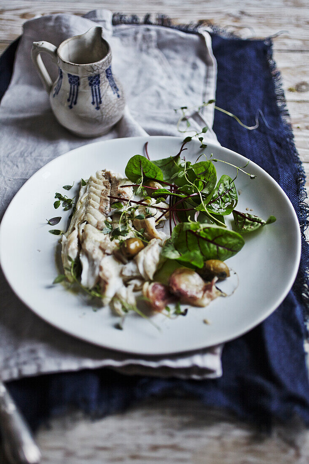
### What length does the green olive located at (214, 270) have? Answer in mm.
Best guess, 24 millimeters.

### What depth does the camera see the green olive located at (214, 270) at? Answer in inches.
About 17.8 inches.

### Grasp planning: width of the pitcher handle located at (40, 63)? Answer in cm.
Something like 2.4 centimeters.

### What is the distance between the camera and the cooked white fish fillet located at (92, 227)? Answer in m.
That's 0.471 meters.

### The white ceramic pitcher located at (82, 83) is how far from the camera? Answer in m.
About 0.535 meters from the camera.

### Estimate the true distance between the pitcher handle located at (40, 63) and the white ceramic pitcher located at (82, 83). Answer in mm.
That's roughly 70 millimeters.

